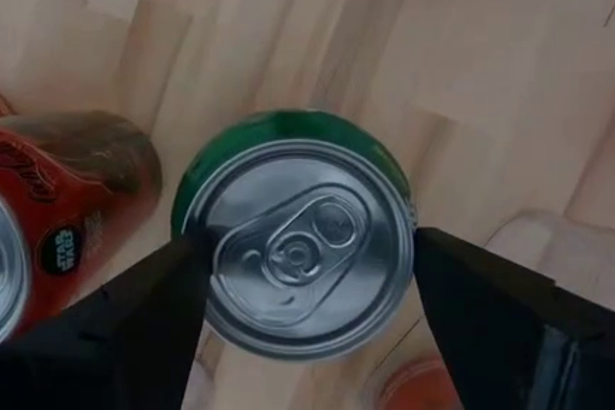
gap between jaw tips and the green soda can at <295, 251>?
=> 3 millimeters
